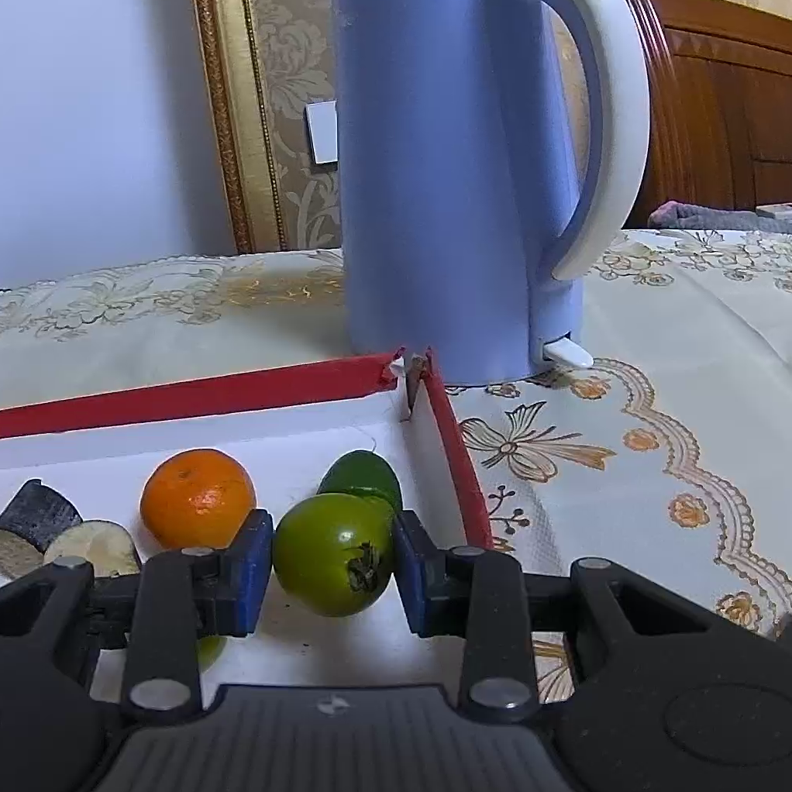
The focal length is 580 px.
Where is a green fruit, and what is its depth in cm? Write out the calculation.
Location: (333, 563)
Endpoints: (327, 616), (339, 493)
Size in the image = sqrt((339 - 327)**2 + (616 - 493)**2) = 124 px
Actual size ~ 3.0 cm
Distance from the camera = focal length * actual size / size in the image = 580 * 3.0 / 124 = 14.0 cm
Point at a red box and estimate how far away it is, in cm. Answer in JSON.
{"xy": [153, 398], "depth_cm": 27.5}
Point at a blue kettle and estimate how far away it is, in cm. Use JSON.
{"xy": [461, 178], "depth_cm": 26.3}
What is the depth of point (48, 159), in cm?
81.0
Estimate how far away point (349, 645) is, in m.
0.175
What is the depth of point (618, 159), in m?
0.210
